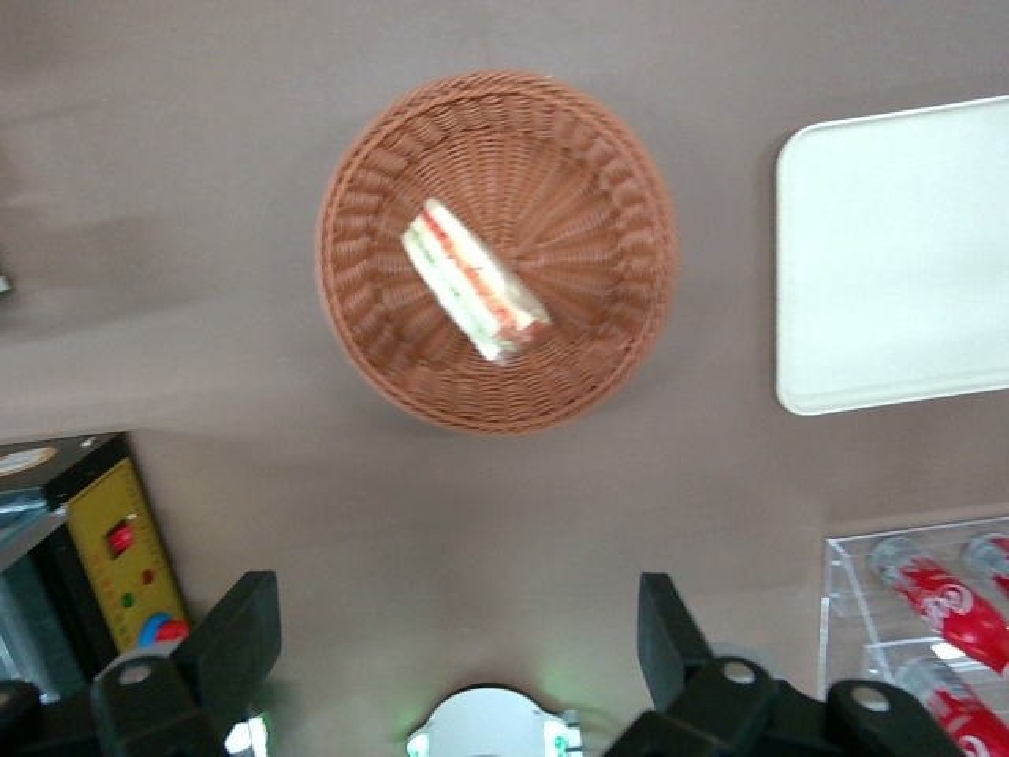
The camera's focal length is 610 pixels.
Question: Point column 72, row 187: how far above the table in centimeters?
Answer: 0.0 cm

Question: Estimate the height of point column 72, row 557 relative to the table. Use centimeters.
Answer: 11.4 cm

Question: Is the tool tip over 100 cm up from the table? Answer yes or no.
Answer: no

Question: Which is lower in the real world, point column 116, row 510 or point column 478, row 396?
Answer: point column 478, row 396

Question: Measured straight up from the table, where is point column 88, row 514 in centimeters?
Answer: 8.3 cm

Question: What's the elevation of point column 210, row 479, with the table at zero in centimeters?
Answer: 0.0 cm

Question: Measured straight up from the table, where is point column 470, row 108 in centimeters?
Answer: 3.8 cm

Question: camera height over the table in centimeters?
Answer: 55.8 cm

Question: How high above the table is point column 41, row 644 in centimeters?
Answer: 15.2 cm

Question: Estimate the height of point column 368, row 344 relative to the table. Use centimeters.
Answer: 3.7 cm

